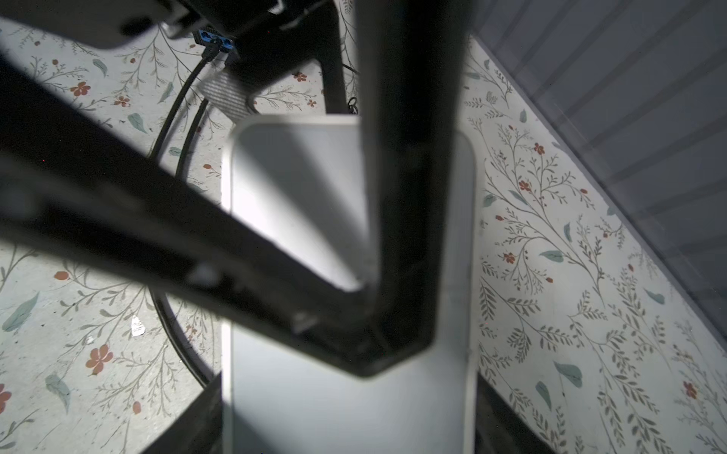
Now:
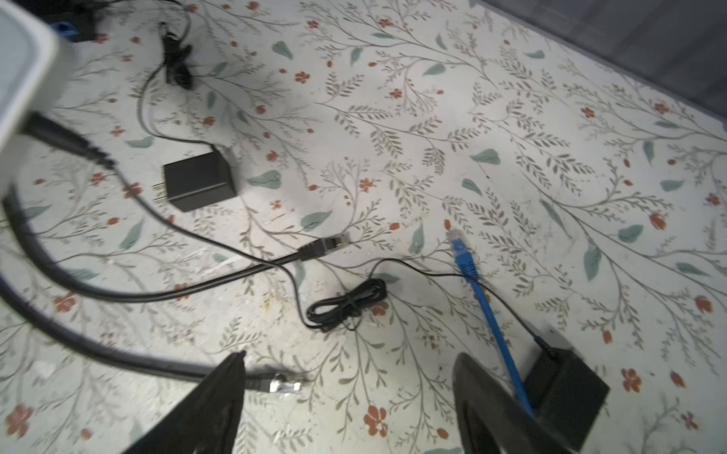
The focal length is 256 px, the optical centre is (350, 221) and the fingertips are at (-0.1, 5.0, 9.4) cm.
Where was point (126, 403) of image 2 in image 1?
[176, 401]
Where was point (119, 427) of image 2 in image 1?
[161, 419]
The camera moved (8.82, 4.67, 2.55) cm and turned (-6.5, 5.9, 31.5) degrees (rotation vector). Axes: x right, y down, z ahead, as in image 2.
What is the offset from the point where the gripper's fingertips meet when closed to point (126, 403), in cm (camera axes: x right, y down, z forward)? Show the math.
Match in image 1: (176, 401)
Lens distortion: small
Without the rotation = (176, 401) rotated by (6.5, -5.9, -31.5) degrees = (266, 436)
Parallax in x = 266 − 126 = 140 px
Pixels from centre = 266 − 350 = -84 px
Depth = (focal length × move right − pixels from centre × move ahead) ÷ parallax = (256 × 8.82 − (-84) × 2.55) ÷ 140 = (2257.92 − (-214.2)) ÷ 140 = 2472.12 ÷ 140 = 17.7 cm
Right of the camera ≈ -15.5 cm
Down from the camera ≈ 11.9 cm
Offset = (right, down, depth) − fingertips = (-15.5, 11.9, 17.7) − (-0.1, 5.0, 9.4) = (-15.4, 6.9, 8.3) cm
Would closing now pinch that exact spot? no
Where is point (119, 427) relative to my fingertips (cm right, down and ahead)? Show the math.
Match in image 1: (161, 419)
Lens distortion: small
Without the rotation = (161, 419) rotated by (6.5, -5.9, -31.5) degrees = (263, 457)
Parallax in x = 263 − 119 = 144 px
Pixels from centre = 263 − 350 = -87 px
Depth = (focal length × move right − pixels from centre × move ahead) ÷ parallax = (256 × 8.82 − (-87) × 2.55) ÷ 144 = (2257.92 − (-221.85)) ÷ 144 = 2479.77 ÷ 144 = 17.2 cm
Right of the camera ≈ -15.6 cm
Down from the camera ≈ 13.1 cm
Offset = (right, down, depth) − fingertips = (-15.6, 13.1, 17.2) − (-0.1, 5.0, 9.4) = (-15.5, 8.1, 7.8) cm
Would closing now pinch that exact spot? no
